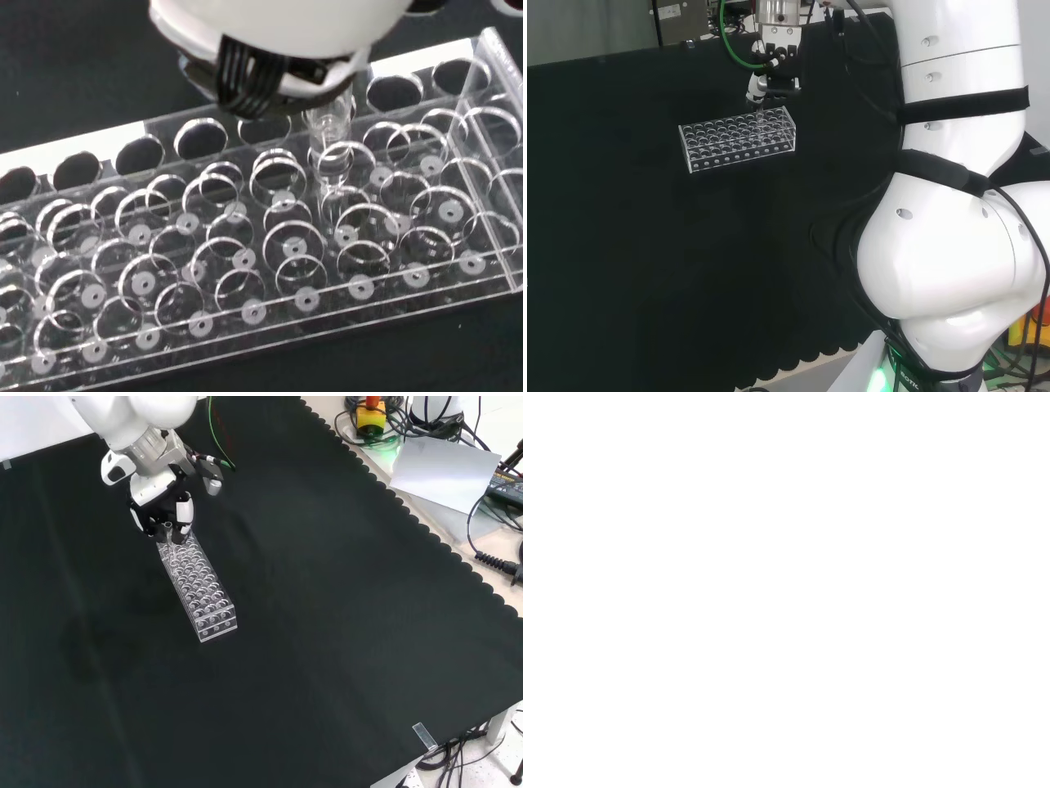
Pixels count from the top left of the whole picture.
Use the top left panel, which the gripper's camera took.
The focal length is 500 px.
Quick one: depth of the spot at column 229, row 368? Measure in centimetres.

21.4 centimetres

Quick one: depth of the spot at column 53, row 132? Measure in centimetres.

28.2 centimetres

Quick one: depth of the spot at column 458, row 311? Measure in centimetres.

21.0 centimetres

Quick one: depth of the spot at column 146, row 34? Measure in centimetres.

30.4 centimetres

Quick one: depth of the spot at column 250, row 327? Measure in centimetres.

21.7 centimetres

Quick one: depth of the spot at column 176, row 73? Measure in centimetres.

28.8 centimetres

